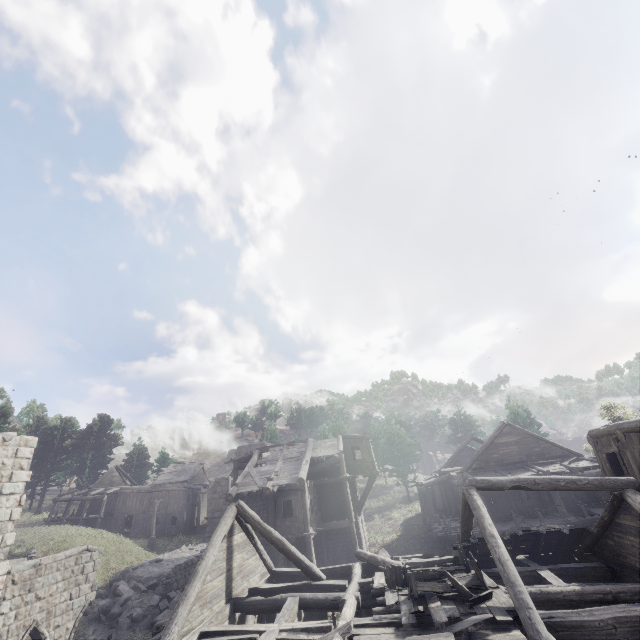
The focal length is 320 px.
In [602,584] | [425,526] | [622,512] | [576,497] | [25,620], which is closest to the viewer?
[602,584]

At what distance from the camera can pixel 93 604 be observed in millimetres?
20062

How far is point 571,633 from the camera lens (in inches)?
311

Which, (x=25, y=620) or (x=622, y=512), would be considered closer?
(x=622, y=512)

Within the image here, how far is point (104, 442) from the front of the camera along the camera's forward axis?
58125 mm

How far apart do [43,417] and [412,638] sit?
82.0 meters

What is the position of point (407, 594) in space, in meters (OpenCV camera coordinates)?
(2.79, 8.74, 10.19)

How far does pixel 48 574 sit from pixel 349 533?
17.4 m

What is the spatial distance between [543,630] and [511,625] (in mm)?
1644

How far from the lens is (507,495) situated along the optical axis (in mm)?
22406

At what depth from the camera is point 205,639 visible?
9398 millimetres

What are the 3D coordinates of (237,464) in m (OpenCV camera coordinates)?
(-6.98, 12.22, 27.06)

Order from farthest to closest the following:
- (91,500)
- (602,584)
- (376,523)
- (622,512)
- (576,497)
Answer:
1. (91,500)
2. (376,523)
3. (576,497)
4. (622,512)
5. (602,584)

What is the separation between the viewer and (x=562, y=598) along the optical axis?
9.70 m

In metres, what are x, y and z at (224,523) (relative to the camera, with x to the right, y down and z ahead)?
(-3.61, 7.69, 12.09)

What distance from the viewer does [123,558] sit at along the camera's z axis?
26.5m

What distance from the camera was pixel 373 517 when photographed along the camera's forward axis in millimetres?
34250

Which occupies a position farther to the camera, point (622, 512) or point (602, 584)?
point (622, 512)

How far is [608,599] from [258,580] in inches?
495

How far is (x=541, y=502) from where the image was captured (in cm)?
2191

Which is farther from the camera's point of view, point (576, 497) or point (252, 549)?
point (576, 497)

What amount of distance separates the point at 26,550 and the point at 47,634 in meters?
12.5

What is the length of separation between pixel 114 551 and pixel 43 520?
23456mm
